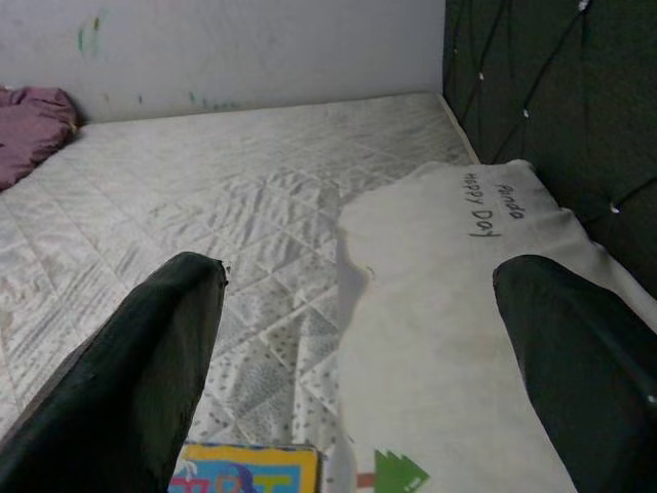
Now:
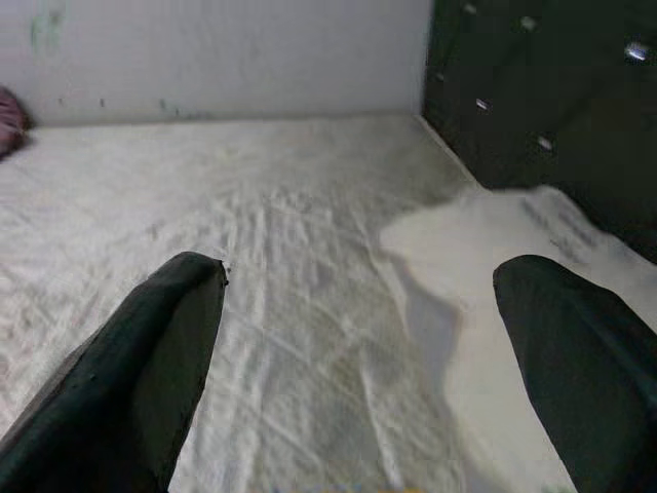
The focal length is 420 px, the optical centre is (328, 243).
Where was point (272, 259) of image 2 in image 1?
[249, 236]
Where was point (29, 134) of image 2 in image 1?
[81, 129]
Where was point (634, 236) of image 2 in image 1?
[586, 208]
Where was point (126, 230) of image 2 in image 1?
[134, 210]
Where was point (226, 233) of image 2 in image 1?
[216, 213]
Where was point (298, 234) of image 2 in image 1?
[280, 213]
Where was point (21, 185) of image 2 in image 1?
[63, 173]
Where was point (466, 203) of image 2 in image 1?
[414, 177]
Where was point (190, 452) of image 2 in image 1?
hidden
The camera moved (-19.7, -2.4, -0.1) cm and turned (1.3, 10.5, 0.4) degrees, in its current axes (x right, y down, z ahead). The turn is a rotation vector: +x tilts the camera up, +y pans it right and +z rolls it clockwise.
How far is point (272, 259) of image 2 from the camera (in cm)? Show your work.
In image 1: (249, 236)
Lens distortion: small
Without the rotation = (249, 236) rotated by (-1.3, -10.5, -0.4) degrees = (165, 246)
Disparity in x = 165 − 272 = -107 px
Pixels from centre = 165 − 328 = -163 px
Depth = (focal length × move right − pixels from centre × move ahead) / disparity = (420 × (-19.7) − (-163) × (-0.1)) / (-107) = (-8274 − 16.3) / (-107) = -8290.3 / (-107) = 77.5 cm
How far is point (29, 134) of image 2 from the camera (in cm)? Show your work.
In image 1: (81, 129)
Lens distortion: small
Without the rotation = (81, 129) rotated by (-1.3, -10.5, -0.4) degrees = (-35, 126)
Disparity in x = -35 − 29 = -64 px
Pixels from centre = -35 − 328 = -363 px
Depth = (focal length × move right − pixels from centre × move ahead) / disparity = (420 × (-19.7) − (-363) × (-0.1)) / (-64) = (-8274 − 36.3) / (-64) = -8310.3 / (-64) = 129.8 cm
